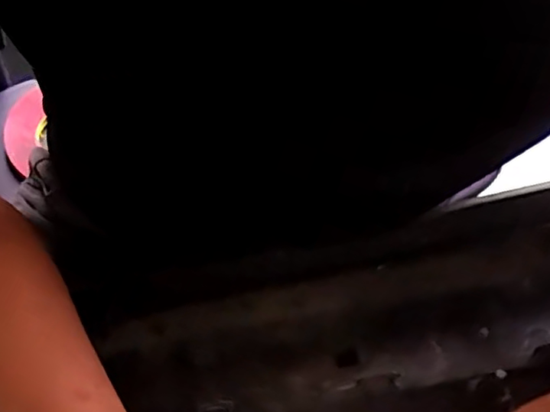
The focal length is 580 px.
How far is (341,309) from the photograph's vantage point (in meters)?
0.384

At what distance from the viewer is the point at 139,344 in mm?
369

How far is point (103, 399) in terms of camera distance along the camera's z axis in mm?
281

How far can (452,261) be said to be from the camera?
40.0 cm

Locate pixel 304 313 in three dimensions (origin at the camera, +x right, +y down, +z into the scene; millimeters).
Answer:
(17, 71, 381)

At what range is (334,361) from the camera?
36.9 centimetres

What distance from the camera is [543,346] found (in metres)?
0.375

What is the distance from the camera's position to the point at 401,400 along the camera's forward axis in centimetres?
36.2

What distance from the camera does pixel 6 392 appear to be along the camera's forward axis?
26.2cm

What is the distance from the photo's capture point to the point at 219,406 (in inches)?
13.91
